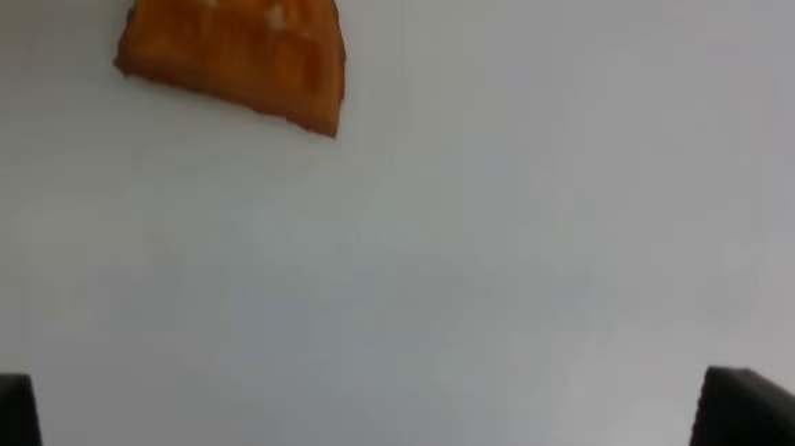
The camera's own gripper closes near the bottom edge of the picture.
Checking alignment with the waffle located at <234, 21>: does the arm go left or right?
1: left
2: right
1: left

